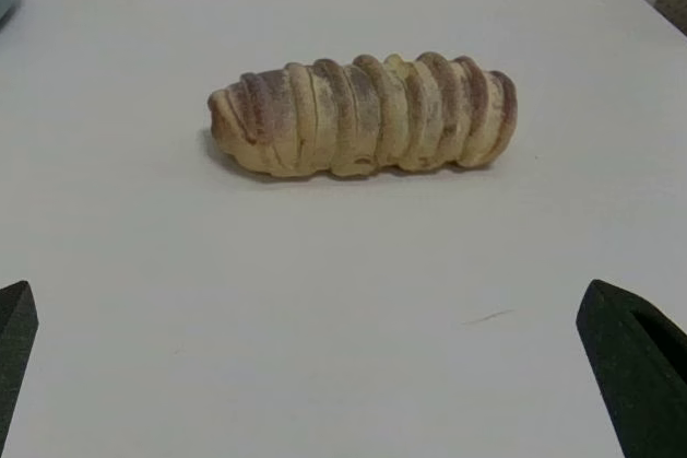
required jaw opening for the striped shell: 6 cm.
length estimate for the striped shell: 14 cm.
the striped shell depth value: 33 cm.
